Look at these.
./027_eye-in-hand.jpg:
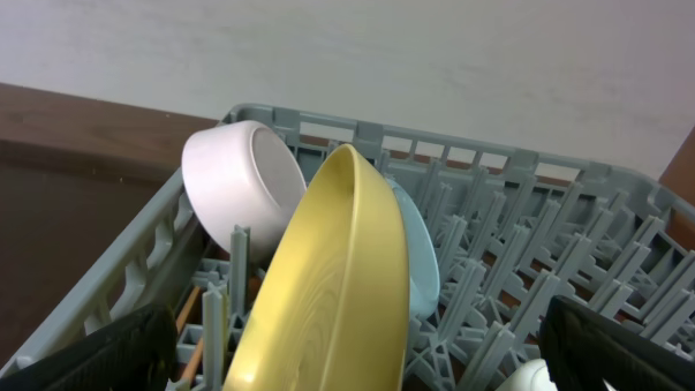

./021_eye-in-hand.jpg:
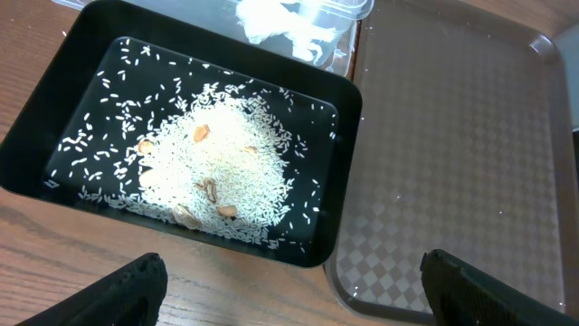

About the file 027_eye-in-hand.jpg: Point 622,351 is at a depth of 3in.
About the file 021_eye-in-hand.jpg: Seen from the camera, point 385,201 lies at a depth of 12in.
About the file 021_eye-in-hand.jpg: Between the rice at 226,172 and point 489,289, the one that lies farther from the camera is the rice at 226,172.
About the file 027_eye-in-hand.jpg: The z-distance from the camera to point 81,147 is 18in.
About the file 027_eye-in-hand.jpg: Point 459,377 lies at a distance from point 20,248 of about 14in.
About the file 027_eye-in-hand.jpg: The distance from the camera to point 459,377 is 11in.
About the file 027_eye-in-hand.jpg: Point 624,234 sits 18in from the camera.
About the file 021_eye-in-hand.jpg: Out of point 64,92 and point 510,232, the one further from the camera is point 510,232.
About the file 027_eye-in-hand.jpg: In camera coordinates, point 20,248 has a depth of 12in.
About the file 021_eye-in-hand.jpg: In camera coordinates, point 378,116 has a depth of 13in.
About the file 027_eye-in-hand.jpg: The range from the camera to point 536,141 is 24in.
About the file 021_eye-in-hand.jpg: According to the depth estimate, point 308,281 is 11in from the camera.
